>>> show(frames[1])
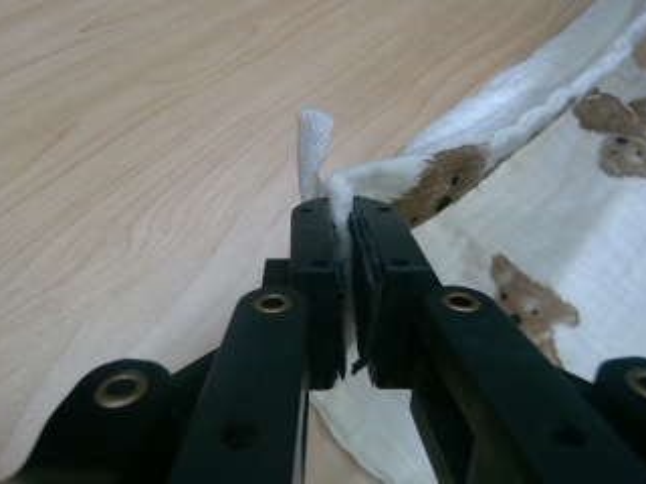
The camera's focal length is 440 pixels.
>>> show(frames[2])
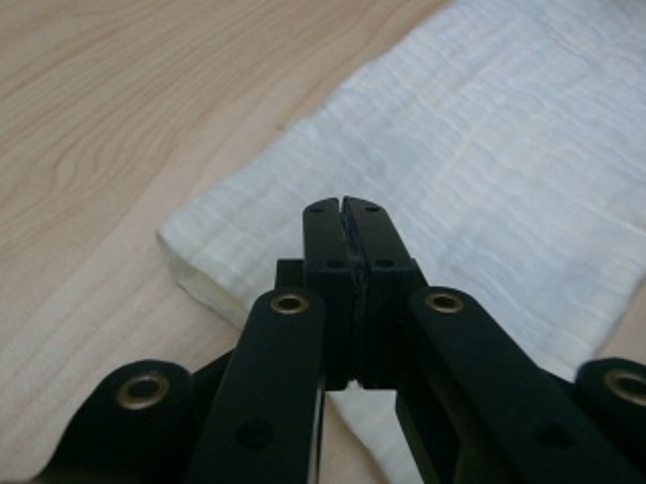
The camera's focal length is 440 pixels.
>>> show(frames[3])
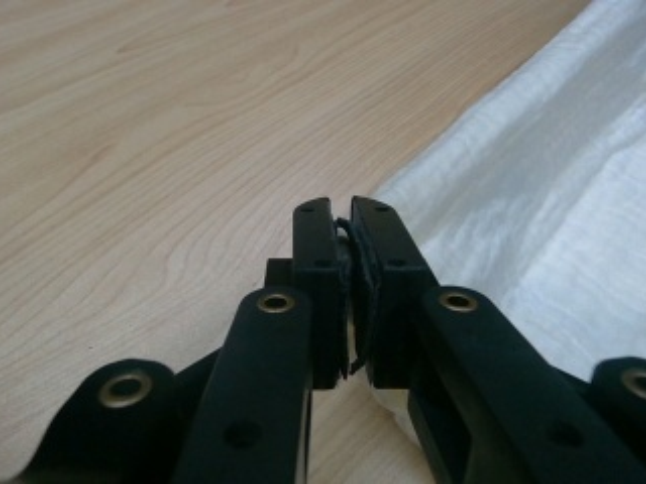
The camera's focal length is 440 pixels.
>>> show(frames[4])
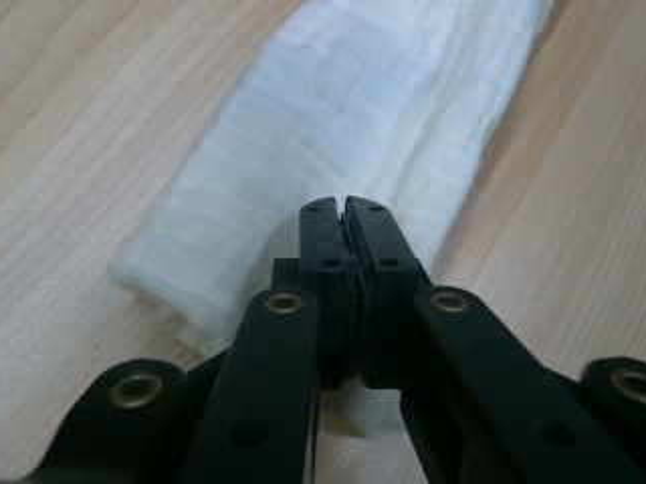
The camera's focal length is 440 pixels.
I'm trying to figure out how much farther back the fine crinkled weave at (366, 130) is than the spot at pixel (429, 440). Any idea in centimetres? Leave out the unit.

5.9

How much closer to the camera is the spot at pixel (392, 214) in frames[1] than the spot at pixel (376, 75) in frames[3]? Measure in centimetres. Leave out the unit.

14.6

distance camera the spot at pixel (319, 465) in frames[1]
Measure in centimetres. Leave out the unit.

15.0

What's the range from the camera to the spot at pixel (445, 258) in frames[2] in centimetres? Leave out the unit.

17.1

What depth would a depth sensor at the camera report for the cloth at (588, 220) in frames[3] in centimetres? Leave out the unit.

20.1

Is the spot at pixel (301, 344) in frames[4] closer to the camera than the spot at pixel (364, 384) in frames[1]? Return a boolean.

True

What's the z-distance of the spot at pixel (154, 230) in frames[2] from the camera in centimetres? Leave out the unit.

16.6

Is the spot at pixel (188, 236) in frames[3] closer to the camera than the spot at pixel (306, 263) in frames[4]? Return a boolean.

False

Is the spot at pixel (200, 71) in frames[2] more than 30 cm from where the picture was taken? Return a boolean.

False

